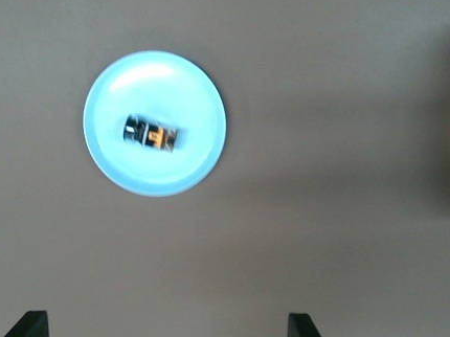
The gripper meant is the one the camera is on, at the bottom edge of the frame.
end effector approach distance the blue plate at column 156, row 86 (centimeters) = 37.5
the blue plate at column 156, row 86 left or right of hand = left
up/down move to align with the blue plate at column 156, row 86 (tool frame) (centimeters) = up 15.4
